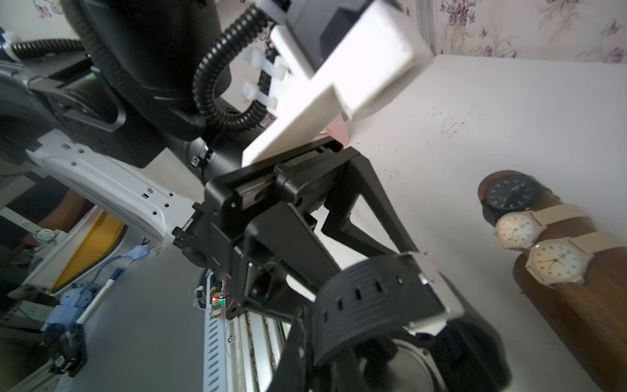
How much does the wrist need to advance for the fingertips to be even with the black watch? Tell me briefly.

Something like 14 centimeters.

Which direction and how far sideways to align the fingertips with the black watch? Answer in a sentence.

It's 20 centimeters right.

